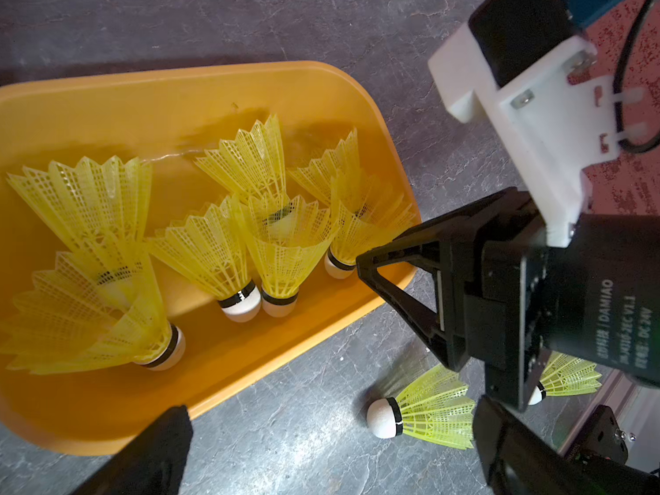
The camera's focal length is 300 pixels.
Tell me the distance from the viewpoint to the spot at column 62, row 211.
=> ~0.149m
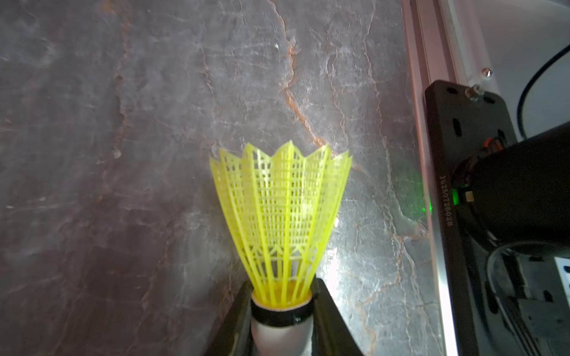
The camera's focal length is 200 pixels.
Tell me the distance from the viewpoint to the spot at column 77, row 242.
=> ~0.106m
